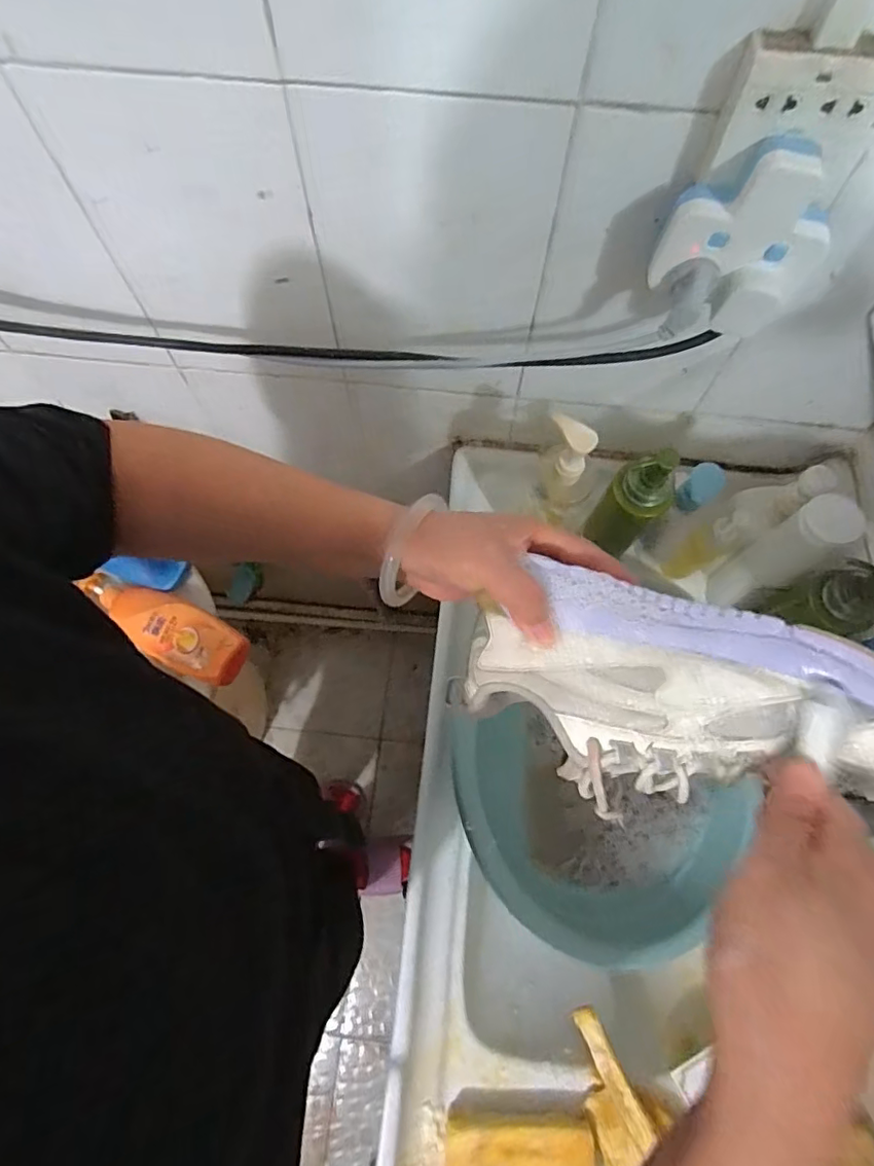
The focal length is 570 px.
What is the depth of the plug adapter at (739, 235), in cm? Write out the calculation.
Edges: (751, 148), (750, 335)
True size: about 13.4 cm
Size in the image = sqrt((751 - 750)^2 + (335 - 148)^2) = 187 px
Distance = focal length * true size / size in the image = 570 * 13.4 / 187 = 40.8 cm
